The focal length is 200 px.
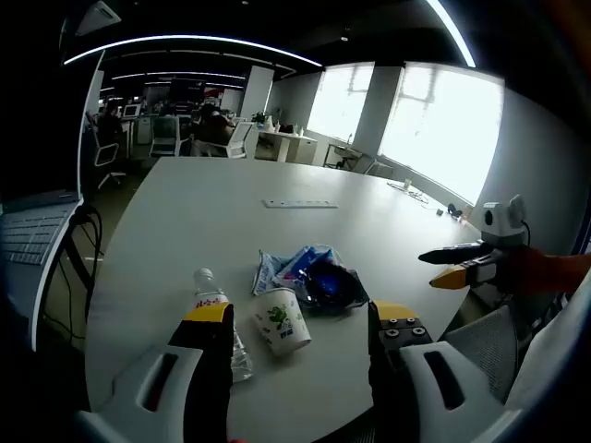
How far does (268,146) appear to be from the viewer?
5.24 meters

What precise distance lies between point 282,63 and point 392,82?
373.5cm

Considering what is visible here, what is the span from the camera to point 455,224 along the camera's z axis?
112.0 cm

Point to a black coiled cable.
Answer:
(331, 288)

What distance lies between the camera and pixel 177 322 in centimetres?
21.0

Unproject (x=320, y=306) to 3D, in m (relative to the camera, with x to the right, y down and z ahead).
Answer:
(0.032, 0.142, 0.294)

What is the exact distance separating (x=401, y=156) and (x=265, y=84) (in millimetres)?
4858

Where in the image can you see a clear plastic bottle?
(209, 287)

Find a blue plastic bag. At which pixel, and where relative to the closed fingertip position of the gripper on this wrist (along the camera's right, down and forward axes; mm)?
(308, 267), offset (16, 37, 229)

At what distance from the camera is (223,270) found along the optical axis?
0.33 meters

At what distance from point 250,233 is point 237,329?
0.26m

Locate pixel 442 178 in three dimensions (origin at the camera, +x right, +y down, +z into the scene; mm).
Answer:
(1912, -559, 2084)

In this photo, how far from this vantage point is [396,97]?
7.956 feet

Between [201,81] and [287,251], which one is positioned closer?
[287,251]

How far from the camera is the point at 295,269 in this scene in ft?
1.17

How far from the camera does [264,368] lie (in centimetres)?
19.5

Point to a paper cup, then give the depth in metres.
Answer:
(283,321), 0.217 metres

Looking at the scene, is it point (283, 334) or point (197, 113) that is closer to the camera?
point (283, 334)

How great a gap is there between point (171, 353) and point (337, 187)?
3.260 feet

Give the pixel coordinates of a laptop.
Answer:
(31, 231)

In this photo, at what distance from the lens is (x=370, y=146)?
294.7 cm

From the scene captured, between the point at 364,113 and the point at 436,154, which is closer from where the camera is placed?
the point at 436,154

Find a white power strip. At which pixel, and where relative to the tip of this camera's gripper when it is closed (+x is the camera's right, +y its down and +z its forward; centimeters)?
[298,204], offset (-0.7, -10.4, 54.9)
